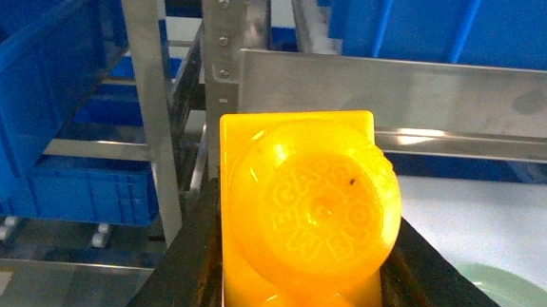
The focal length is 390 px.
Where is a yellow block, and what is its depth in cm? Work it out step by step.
Pixel: (314, 185)
Edges: (222, 220), (401, 218)
Size in pixels = sqrt((401 - 222)^2 + (220 - 218)^2) = 179 px
Physical size ≈ 3.2 cm
Distance = focal length * physical size / size in pixels = 390 * 3.2 / 179 = 7.0 cm
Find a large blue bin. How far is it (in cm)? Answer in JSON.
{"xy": [15, 61], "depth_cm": 43.0}
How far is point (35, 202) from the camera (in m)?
0.857
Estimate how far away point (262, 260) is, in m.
0.067
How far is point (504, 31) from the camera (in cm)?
31.0
